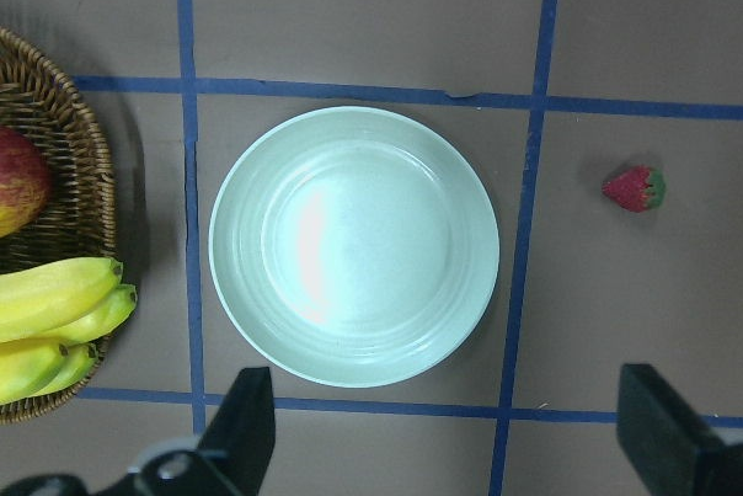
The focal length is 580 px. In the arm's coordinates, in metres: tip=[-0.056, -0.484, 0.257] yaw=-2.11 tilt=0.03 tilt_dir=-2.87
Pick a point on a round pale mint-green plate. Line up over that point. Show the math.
Round pale mint-green plate: at (353, 240)
Going straight down, the gripper lands at: (421, 214)
Gap right in the picture ≈ -0.048 m
Gap up in the picture ≈ -0.018 m
Picture right, in the arm's axes = (cos(yaw), sin(yaw)) = (cos(-2.11), sin(-2.11)) = (-0.513, -0.858)
Picture up, in the arm's axes = (-sin(yaw), cos(yaw)) = (0.858, -0.513)
Move = gap right × picture right + gap up × picture up = -0.048 × (-0.513, -0.858) + (-0.018) × (0.858, -0.513) = (0.009, 0.050) m
New position = tip + move = (-0.056, -0.484) + (0.009, 0.050) = (-0.047, -0.434) m
Distance to move = √(0.009² + 0.050²) = 0.051 m
Already lined up (within 0.02 m)? 0.051 ≥ 0.02, so no
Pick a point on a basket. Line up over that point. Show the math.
Basket: at (42, 105)
Going straight down, the gripper lands at: (421, 214)
Gap right in the picture ≈ -0.253 m
Gap up in the picture ≈ 0.080 m
Picture right, in the arm's axes = (cos(yaw), sin(yaw)) = (cos(-2.11), sin(-2.11)) = (-0.513, -0.858)
Picture up, in the arm's axes = (-sin(yaw), cos(yaw)) = (0.858, -0.513)
Move = gap right × picture right + gap up × picture up = -0.253 × (-0.513, -0.858) + 0.080 × (0.858, -0.513) = (0.198, 0.176) m
New position = tip + move = (-0.056, -0.484) + (0.198, 0.176) = (0.142, -0.308) m
Distance to move = √(0.198² + 0.176²) = 0.265 m
Already lined up (within 0.02 m)? 0.265 ≥ 0.02, so no
